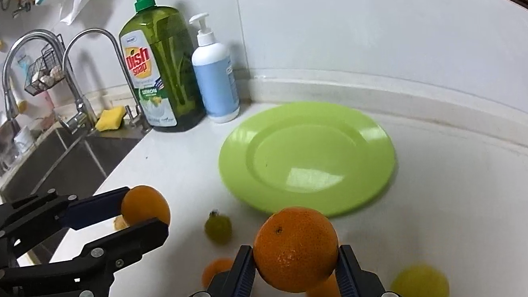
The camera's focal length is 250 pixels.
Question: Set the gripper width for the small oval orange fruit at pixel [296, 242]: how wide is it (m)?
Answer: 0.040 m

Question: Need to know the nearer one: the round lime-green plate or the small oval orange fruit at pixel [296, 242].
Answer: the small oval orange fruit

